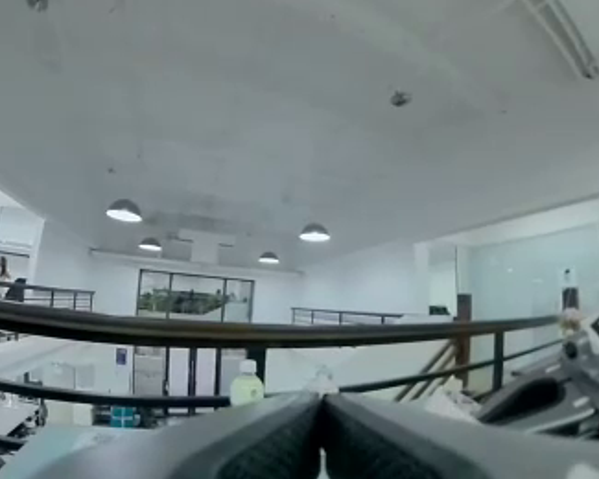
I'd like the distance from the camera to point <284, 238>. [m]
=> 6.905 meters
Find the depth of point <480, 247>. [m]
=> 4.844 meters
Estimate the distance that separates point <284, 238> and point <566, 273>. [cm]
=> 568.7 centimeters
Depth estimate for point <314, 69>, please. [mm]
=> 2981 millimeters
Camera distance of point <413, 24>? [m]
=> 2.260 meters
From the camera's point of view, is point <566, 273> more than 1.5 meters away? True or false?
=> true
